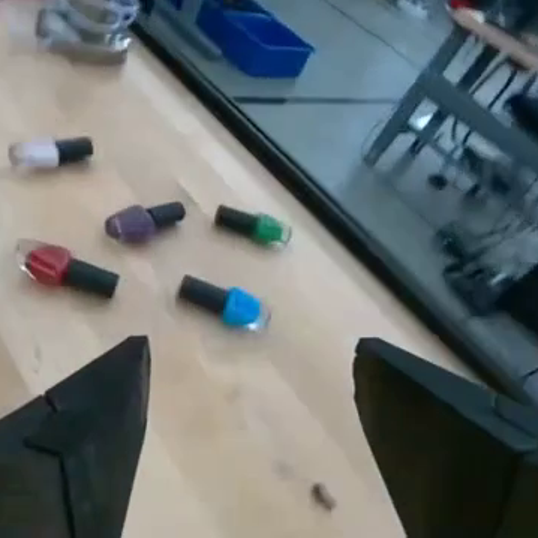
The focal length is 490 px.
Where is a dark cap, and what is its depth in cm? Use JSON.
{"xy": [201, 292], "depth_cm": 31.1}
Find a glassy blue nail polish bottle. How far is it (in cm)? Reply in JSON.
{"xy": [231, 303], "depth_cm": 31.1}
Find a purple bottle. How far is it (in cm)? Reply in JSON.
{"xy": [137, 222], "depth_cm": 33.1}
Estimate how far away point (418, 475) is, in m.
0.079
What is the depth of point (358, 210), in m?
2.259
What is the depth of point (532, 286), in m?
2.041
